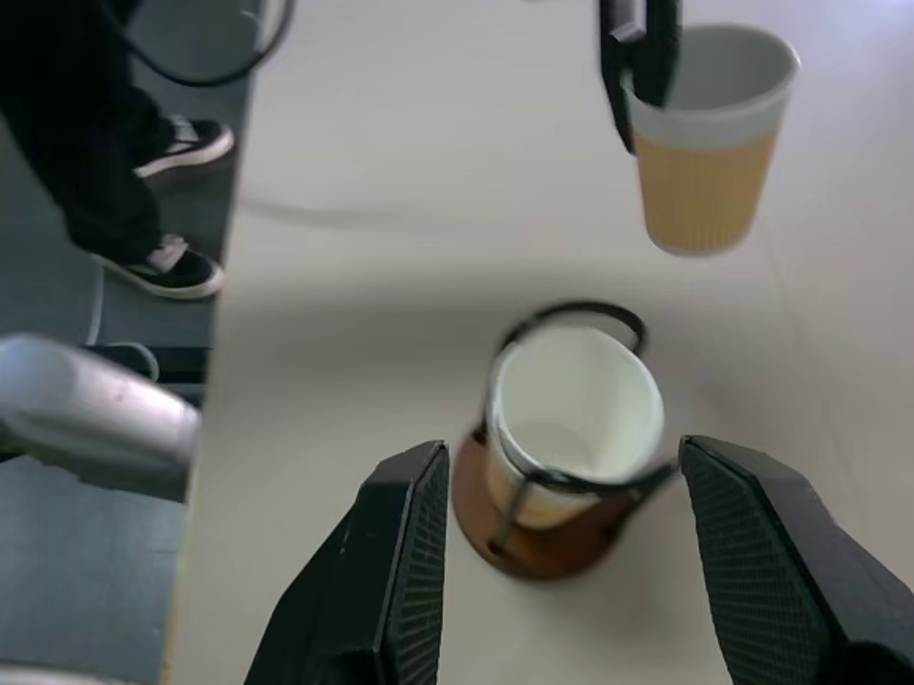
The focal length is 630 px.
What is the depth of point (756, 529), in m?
0.073
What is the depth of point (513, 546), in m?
0.327
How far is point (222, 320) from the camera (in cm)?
38.1
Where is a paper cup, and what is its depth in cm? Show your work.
Location: (704, 146)
Edges: (630, 115), (771, 157)
Size in the image = sqrt((771 - 630)**2 + (157 - 115)**2) = 147 px
Actual size ~ 6.7 cm
Distance from the camera = focal length * actual size / size in the image = 630 * 6.7 / 147 = 28.7 cm
